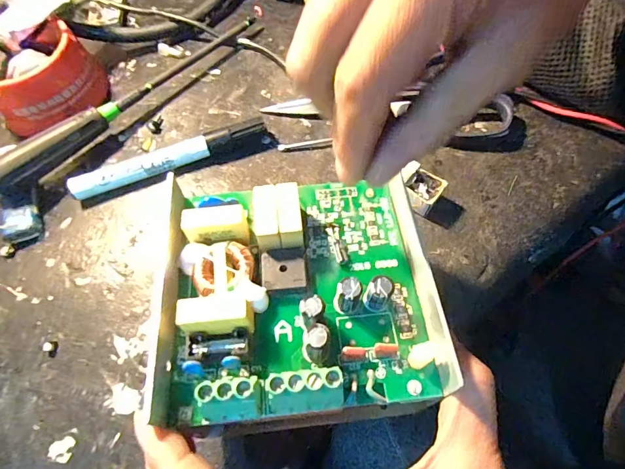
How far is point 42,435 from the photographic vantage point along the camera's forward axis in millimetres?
206

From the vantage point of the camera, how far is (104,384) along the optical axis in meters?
0.216

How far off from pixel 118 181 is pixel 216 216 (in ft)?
0.449

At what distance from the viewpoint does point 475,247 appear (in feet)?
0.804

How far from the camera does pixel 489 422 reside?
14.2cm

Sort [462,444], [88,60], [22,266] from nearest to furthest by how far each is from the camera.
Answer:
[462,444] → [22,266] → [88,60]

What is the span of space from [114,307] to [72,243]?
60 mm

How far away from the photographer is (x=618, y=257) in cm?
34.2

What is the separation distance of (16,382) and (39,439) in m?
0.037

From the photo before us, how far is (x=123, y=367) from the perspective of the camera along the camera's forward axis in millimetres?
219

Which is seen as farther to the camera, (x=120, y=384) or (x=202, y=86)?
(x=202, y=86)

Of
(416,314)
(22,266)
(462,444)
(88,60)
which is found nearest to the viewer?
(462,444)

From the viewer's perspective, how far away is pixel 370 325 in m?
0.163

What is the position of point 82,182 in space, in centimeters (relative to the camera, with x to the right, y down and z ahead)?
(-15.5, -3.5, 26.2)

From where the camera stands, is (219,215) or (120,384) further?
(120,384)

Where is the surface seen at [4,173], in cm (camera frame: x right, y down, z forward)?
(-20.2, -4.0, 25.5)

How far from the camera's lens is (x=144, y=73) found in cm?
33.4

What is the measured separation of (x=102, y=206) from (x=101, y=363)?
107mm

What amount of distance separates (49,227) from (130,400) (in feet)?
0.450

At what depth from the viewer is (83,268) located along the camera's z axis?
248 mm

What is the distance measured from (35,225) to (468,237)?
0.936ft

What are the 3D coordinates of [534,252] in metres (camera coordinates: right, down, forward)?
(0.145, 0.012, 0.254)

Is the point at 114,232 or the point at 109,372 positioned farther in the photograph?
the point at 114,232
